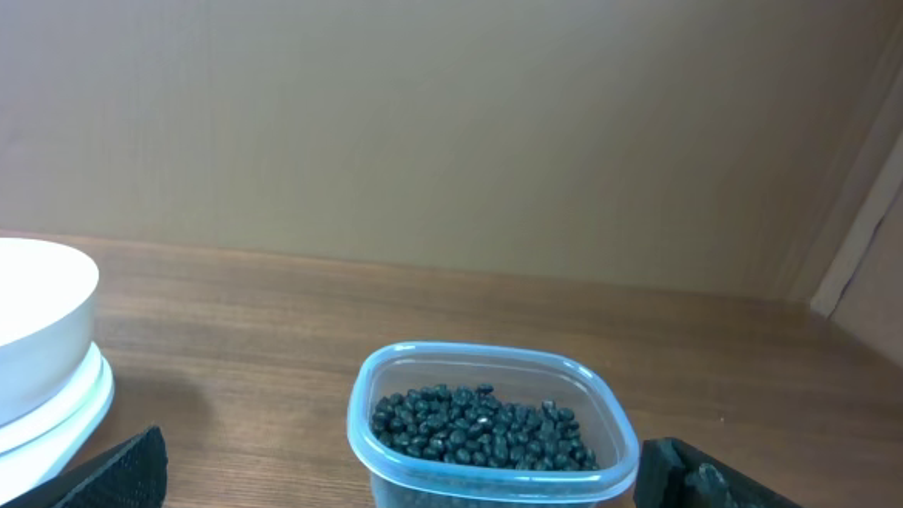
Along the tool axis, the white bowl seen at [8, 287] sits beyond the tool tip by 25 centimeters.
With respect to the gripper tips, the lateral displacement of the white bowl seen at [8, 287] is 29 centimeters left.
